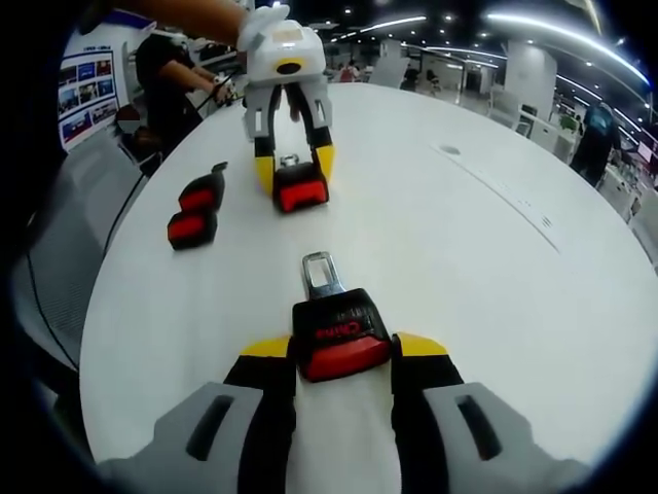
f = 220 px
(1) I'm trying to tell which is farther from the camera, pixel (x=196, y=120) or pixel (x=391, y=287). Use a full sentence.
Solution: Out of pixel (x=196, y=120) and pixel (x=391, y=287), the one further from the camera is pixel (x=196, y=120).
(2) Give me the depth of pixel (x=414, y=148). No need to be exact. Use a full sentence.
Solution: Along the camera's viewing axis, pixel (x=414, y=148) is 34 centimeters out.
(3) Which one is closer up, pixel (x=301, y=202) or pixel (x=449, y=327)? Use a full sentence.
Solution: Looking at pixel (x=301, y=202) and pixel (x=449, y=327), what sits nearer the lens is pixel (x=449, y=327).
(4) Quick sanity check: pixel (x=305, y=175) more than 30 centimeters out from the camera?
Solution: No
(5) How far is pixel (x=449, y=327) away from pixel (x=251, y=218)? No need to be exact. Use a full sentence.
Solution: The distance of pixel (x=449, y=327) from pixel (x=251, y=218) is about 21 centimeters.
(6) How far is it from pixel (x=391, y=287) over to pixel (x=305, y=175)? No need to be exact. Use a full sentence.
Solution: distance from pixel (x=391, y=287) to pixel (x=305, y=175) is roughly 14 centimeters
